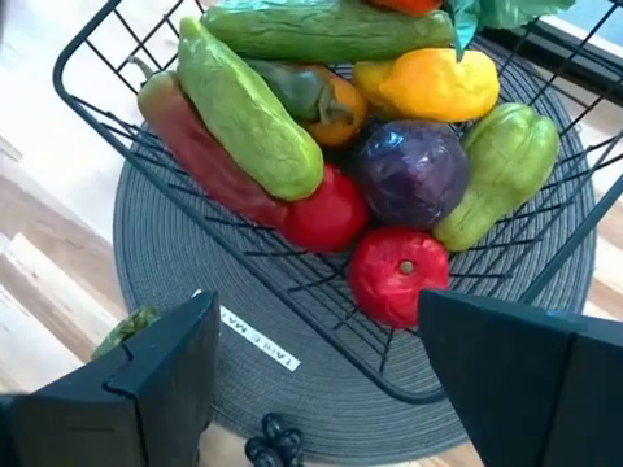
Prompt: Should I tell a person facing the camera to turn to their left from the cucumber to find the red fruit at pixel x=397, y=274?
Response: yes

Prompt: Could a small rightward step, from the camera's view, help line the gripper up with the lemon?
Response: yes

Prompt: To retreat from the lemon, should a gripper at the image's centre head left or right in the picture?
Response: left

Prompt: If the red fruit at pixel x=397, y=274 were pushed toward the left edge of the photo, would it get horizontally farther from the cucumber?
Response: no

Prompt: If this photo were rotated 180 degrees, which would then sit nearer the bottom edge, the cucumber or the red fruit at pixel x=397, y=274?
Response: the cucumber

